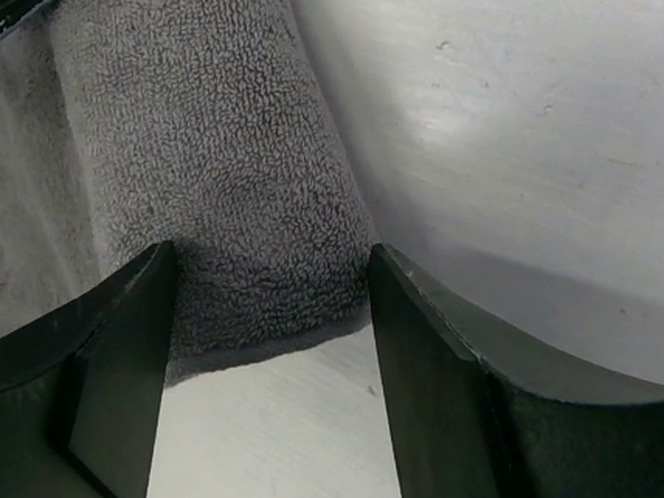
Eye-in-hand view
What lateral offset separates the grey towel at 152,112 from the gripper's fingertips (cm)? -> left 3.1 centimetres
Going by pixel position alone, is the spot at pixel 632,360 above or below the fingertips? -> below
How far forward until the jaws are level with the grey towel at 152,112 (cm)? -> 3.3 centimetres
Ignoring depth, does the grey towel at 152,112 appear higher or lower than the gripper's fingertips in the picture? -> higher
